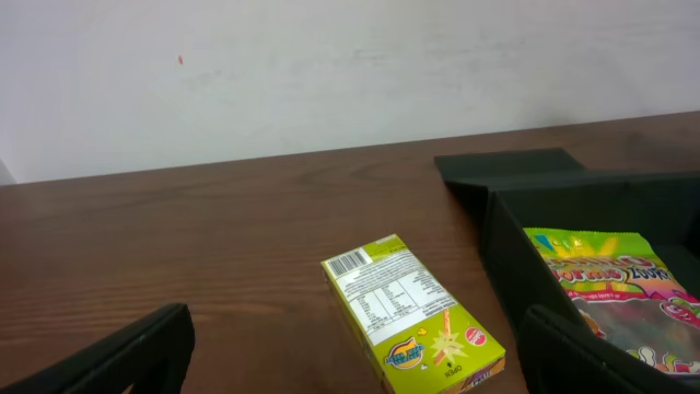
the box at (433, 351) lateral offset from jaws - Right 0.05 m.
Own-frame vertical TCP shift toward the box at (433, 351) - Down.
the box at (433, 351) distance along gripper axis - 0.10 m.
